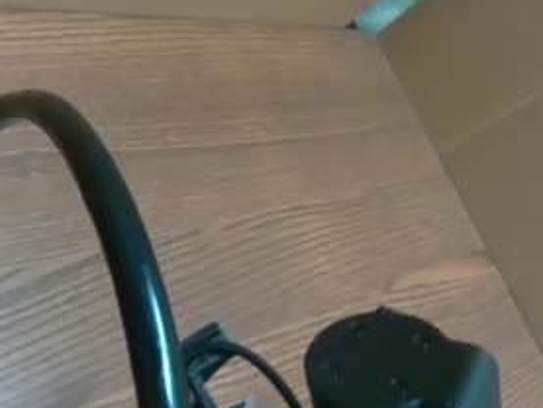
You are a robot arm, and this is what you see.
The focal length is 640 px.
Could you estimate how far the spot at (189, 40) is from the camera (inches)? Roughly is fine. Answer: Close to 30 inches.
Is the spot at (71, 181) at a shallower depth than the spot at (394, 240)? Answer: Yes.
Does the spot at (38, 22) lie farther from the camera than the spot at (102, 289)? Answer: Yes.
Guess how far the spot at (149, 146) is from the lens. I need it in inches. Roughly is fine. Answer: About 25 inches from the camera.
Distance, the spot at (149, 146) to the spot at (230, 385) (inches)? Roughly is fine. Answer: Around 10 inches, point to point.
